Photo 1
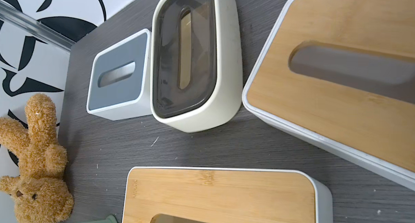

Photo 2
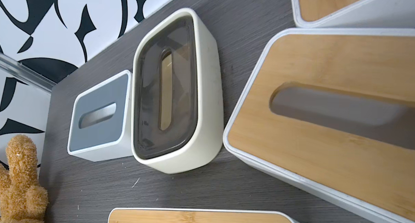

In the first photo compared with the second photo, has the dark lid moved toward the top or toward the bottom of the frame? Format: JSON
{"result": "toward the top"}

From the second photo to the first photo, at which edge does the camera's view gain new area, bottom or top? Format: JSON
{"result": "bottom"}

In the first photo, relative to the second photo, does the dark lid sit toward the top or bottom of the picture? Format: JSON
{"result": "top"}

